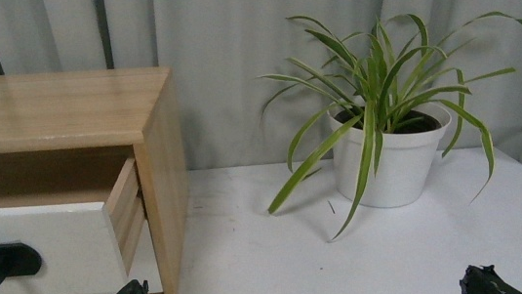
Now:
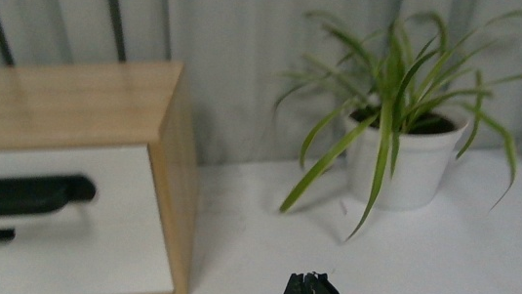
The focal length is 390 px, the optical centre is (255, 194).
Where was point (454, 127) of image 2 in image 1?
[437, 125]
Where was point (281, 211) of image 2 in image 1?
[270, 212]
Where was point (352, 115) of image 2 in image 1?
[338, 116]
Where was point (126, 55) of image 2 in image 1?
[114, 61]
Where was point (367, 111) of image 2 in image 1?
[352, 112]
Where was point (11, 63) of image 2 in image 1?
[0, 73]
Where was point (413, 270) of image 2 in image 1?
[400, 265]
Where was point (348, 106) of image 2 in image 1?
[334, 108]
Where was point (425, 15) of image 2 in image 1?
[406, 16]
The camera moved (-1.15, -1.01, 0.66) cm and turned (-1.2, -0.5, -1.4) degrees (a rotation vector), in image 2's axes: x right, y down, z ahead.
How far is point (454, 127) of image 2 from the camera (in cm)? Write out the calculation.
Match in image 1: (437, 125)
Lens distortion: small
Without the rotation = (437, 125) rotated by (1.2, 0.5, 1.4) degrees = (444, 121)
Disparity in x = 444 - 454 = -10 px
Pixels from centre = 444 - 255 = 189 px
Depth = (focal length * move right - pixels from centre * move ahead) / disparity = (390 * (-1.15) - 189 * 0.66) / (-10) = (-448.5 - 124.74) / (-10) = -573.24 / (-10) = 57.3 cm
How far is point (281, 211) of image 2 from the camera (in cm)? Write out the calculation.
Match in image 1: (270, 212)
Lens distortion: small
Without the rotation = (270, 212) rotated by (1.2, 0.5, 1.4) degrees = (273, 204)
Disparity in x = 273 - 281 = -8 px, too small to triangulate
Depth by eye ~ 58.7 cm
